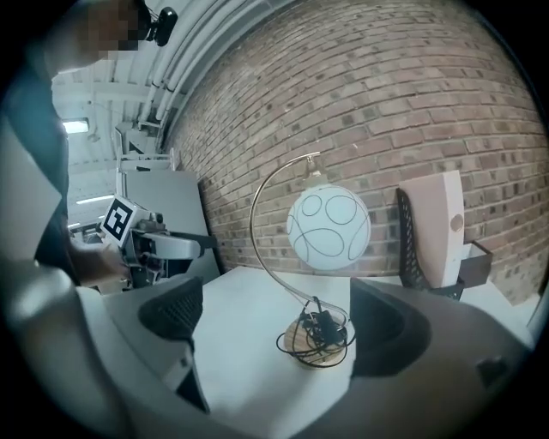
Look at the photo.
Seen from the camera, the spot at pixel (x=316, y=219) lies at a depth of 15.5 cm.
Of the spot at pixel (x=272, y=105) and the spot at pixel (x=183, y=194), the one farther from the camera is the spot at pixel (x=183, y=194).
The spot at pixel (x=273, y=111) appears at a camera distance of 50.2 cm.
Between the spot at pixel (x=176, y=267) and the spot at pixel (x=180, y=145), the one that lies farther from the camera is the spot at pixel (x=180, y=145).
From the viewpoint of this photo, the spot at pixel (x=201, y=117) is 84.4 cm away.
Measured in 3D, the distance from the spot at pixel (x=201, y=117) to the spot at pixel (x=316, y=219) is 128.2 cm.
